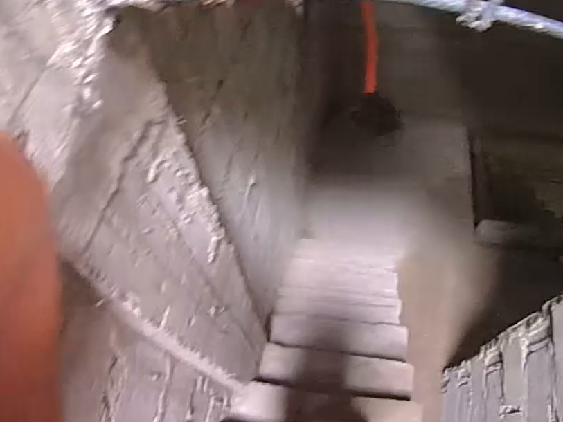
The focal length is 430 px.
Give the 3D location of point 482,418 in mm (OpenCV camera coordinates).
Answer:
(965, 956, 1664)

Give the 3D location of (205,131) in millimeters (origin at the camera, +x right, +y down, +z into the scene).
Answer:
(-167, -178, 924)

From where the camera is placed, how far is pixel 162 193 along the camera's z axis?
2.075 feet

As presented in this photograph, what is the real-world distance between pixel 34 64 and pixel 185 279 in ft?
1.77

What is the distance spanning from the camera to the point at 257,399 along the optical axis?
4.902 feet

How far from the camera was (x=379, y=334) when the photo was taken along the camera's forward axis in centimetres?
190.8

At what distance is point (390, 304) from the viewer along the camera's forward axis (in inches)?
87.68

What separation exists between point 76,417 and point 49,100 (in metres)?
0.45

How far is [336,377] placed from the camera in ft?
5.45

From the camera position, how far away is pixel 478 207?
3.33m

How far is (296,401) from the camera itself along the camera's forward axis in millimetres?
1591

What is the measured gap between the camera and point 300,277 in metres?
2.41

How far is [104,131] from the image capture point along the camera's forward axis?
453 millimetres

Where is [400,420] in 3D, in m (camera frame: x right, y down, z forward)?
(0.490, 0.835, 1.516)

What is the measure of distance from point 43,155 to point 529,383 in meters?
1.66
